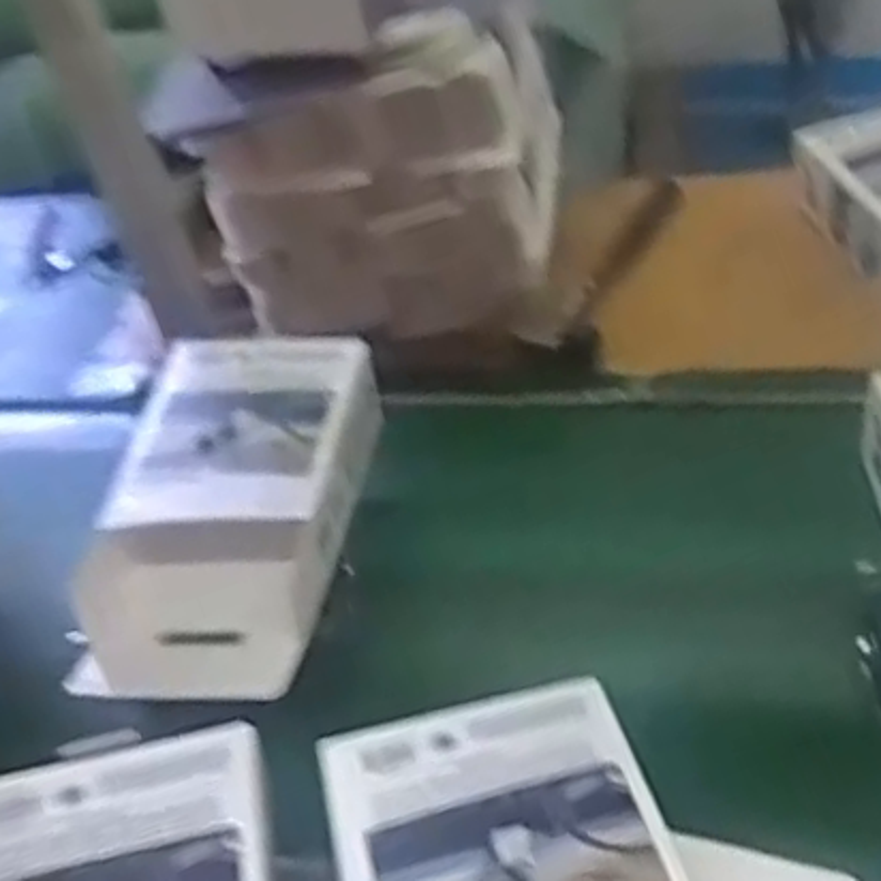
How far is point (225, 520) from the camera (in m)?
0.714
